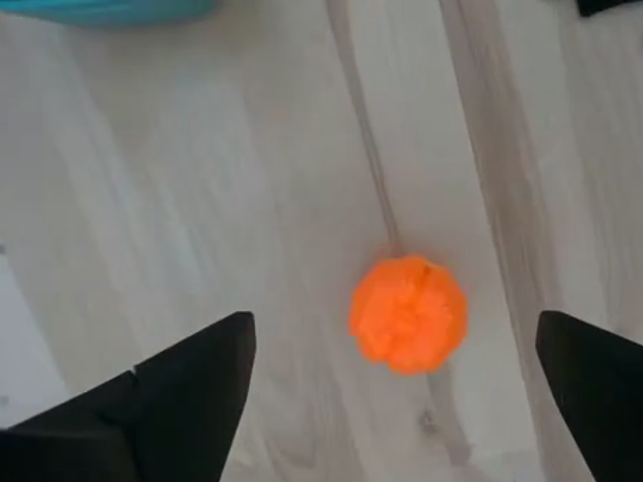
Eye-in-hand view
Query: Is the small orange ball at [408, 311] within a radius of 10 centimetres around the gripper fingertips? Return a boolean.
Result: True
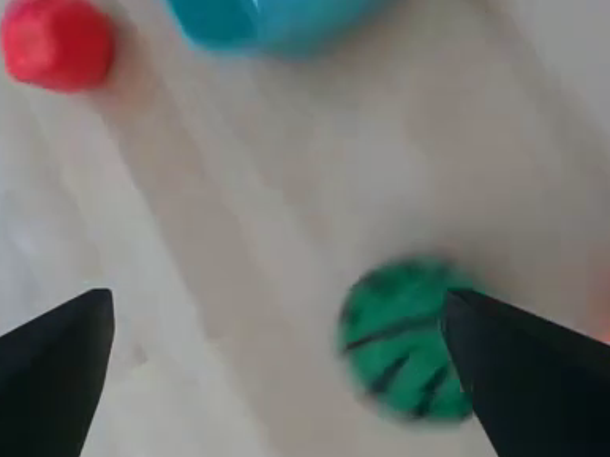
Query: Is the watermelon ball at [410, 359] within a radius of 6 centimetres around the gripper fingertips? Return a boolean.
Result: False
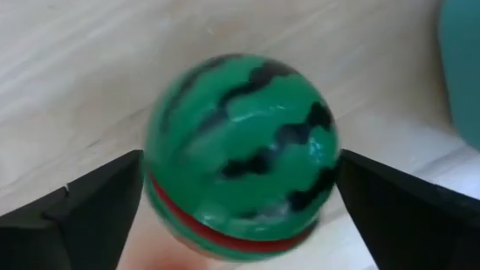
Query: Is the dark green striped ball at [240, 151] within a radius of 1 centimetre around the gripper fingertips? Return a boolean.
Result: False
